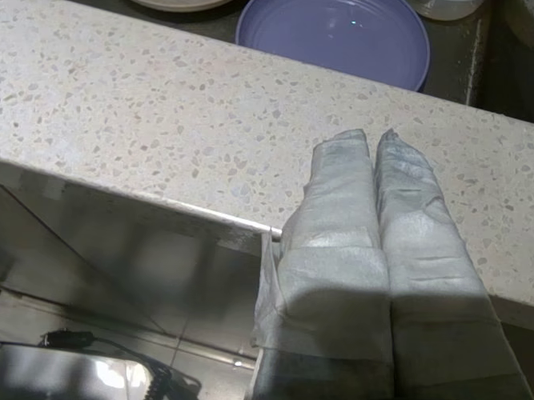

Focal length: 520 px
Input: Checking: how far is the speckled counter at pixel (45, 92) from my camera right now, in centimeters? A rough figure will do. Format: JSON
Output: {"estimate_cm": 25}
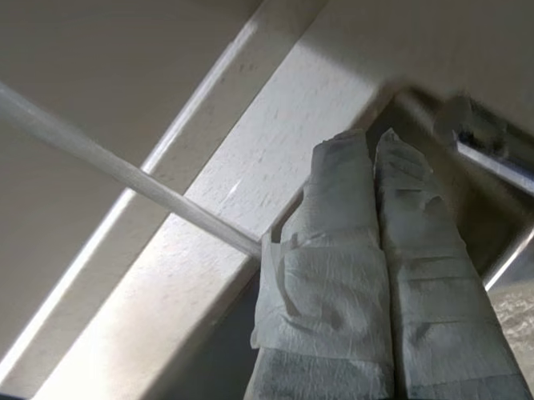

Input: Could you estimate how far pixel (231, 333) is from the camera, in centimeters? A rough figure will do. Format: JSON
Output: {"estimate_cm": 39}
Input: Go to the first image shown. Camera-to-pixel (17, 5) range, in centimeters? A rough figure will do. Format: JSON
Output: {"estimate_cm": 27}
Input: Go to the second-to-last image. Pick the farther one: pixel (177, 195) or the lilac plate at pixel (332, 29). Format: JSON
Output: {"estimate": "lilac plate at pixel (332, 29)"}
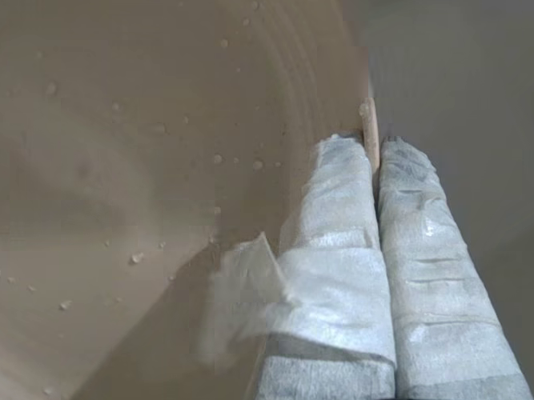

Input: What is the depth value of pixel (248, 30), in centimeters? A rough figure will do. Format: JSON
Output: {"estimate_cm": 15}
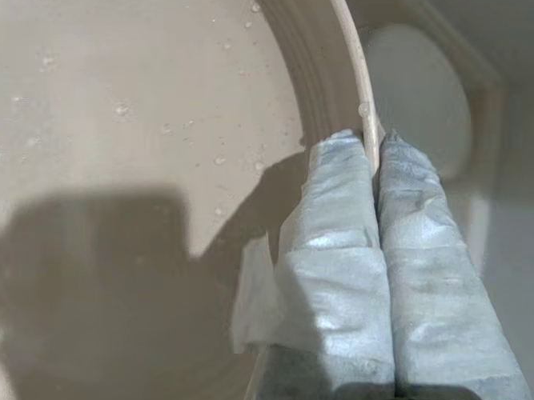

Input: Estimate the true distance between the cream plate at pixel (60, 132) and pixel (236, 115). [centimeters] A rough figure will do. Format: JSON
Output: {"estimate_cm": 6}
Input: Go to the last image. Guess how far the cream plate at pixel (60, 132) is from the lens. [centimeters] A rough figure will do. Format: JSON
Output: {"estimate_cm": 18}
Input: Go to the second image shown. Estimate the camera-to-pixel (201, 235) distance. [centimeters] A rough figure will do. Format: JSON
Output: {"estimate_cm": 41}
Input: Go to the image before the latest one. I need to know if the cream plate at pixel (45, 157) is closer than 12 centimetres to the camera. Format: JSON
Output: {"estimate": false}
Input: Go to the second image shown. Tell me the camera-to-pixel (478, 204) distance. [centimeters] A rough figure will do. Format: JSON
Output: {"estimate_cm": 41}
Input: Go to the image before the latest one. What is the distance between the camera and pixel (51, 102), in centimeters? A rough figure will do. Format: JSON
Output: {"estimate_cm": 18}
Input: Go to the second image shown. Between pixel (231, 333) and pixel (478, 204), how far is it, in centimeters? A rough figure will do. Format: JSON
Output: {"estimate_cm": 22}
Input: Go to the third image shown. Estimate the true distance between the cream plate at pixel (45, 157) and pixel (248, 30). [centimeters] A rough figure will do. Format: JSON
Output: {"estimate_cm": 8}
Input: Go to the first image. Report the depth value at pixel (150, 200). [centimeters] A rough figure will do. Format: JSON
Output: {"estimate_cm": 23}
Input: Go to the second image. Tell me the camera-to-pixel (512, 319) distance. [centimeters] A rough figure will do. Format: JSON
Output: {"estimate_cm": 38}
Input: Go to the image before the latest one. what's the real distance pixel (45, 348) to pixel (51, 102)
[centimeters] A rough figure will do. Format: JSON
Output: {"estimate_cm": 8}
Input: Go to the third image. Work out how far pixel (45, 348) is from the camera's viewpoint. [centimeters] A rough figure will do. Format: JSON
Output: {"estimate_cm": 18}
